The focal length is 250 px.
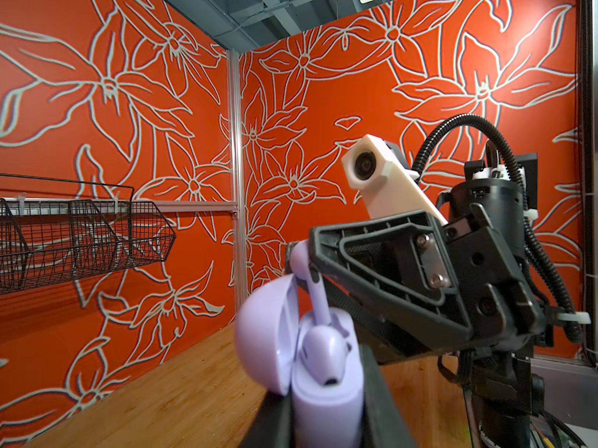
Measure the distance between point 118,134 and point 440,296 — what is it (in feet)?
2.507

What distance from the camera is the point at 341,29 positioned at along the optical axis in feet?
2.535

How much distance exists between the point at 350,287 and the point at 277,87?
93.3 cm

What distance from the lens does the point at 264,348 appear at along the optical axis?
0.069 meters

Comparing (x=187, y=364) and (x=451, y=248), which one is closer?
(x=451, y=248)

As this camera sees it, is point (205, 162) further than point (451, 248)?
Yes

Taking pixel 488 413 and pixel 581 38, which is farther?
pixel 581 38

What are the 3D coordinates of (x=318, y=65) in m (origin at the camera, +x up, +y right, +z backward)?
(0.492, 0.067, -0.816)

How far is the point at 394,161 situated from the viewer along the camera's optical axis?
17.2 centimetres

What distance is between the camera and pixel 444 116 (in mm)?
649

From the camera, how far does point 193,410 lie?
0.530 metres

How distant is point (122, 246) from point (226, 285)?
39.1 centimetres

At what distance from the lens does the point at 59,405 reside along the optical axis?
0.569m

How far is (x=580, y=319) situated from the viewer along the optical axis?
0.169 meters

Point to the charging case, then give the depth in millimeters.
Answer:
[325, 403], 62 millimeters

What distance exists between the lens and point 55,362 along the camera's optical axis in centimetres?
56.3

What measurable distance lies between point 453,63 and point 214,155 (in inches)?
30.85

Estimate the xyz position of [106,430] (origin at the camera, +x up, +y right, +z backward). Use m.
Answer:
(-0.349, -0.344, -0.508)
